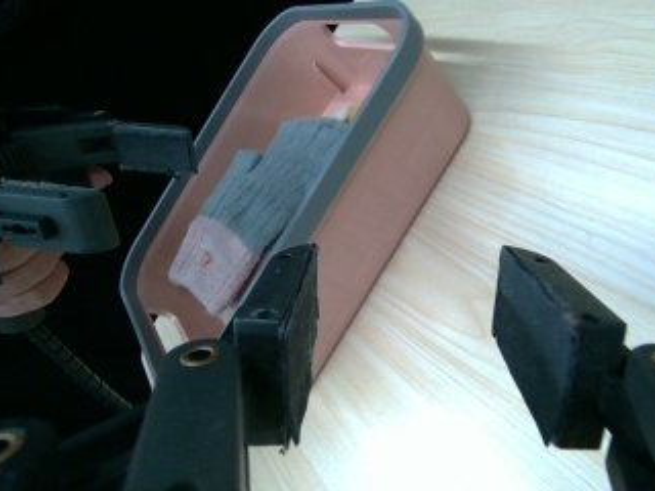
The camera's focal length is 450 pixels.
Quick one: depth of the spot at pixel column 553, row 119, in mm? It's roughly 253 mm from the lens.
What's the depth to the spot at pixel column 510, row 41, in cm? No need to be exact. Approximately 30 cm.
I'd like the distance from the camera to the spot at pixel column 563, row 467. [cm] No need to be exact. Close to 19 cm.
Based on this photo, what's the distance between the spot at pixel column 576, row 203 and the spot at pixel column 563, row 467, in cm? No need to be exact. About 13 cm, straight-line.
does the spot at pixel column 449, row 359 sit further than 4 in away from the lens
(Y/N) Y.
